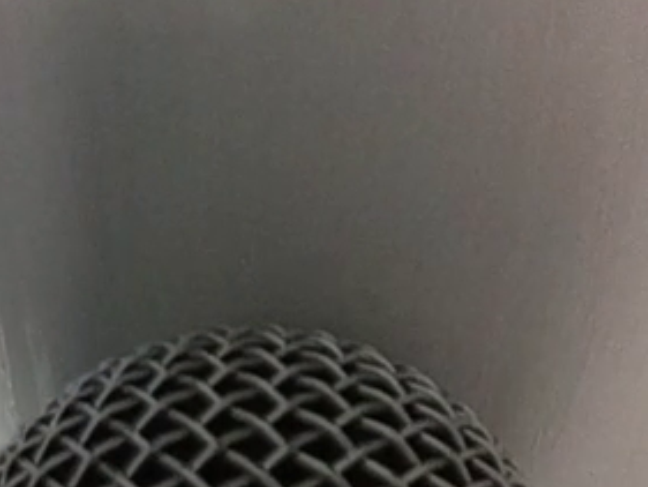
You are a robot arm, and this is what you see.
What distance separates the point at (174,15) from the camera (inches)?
2.5 inches
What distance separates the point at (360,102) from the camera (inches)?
2.6 inches
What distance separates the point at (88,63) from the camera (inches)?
2.6 inches
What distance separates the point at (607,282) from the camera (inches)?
2.9 inches
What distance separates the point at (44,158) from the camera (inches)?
2.7 inches
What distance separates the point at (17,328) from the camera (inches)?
3.1 inches
